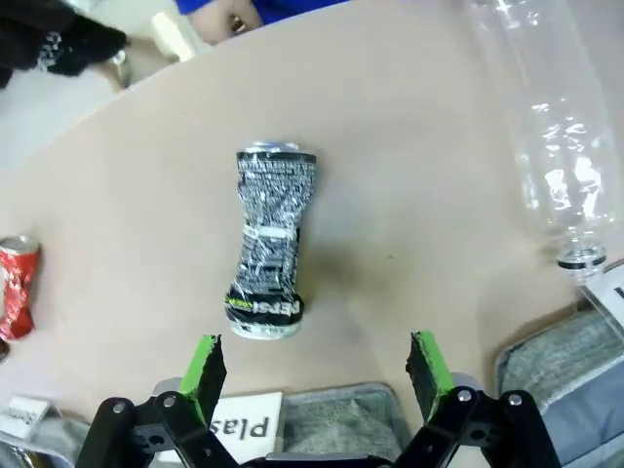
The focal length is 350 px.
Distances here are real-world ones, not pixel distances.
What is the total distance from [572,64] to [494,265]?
0.193 m

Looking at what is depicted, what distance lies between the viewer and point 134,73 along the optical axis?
1.169 m

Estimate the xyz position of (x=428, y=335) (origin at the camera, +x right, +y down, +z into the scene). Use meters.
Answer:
(0.045, 0.037, 0.127)

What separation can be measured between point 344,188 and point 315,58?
10.7 cm

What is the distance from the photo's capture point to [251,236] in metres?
0.233

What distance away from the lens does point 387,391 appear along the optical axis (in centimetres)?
27.3

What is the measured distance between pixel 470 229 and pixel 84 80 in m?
1.679

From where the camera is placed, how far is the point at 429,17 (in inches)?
9.16

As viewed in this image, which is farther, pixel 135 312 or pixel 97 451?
pixel 135 312

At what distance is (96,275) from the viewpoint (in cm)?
30.6

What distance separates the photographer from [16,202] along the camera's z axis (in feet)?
1.035

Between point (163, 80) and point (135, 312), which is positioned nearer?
point (163, 80)

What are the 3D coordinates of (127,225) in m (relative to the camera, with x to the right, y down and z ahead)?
(-0.170, -0.012, 0.293)

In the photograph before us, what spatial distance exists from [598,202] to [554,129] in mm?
75

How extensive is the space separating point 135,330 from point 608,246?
450mm

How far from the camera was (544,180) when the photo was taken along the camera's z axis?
0.235 metres

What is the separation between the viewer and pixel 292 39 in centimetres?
25.2

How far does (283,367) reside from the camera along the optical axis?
0.943ft

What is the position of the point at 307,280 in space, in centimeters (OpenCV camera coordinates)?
(-0.3, 3.2, 27.4)

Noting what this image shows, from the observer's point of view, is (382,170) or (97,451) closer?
(97,451)

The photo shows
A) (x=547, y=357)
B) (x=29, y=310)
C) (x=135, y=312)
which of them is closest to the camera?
(x=547, y=357)

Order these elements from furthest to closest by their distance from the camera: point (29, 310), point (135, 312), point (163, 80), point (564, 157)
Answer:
point (29, 310), point (135, 312), point (163, 80), point (564, 157)

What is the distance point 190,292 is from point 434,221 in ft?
0.690
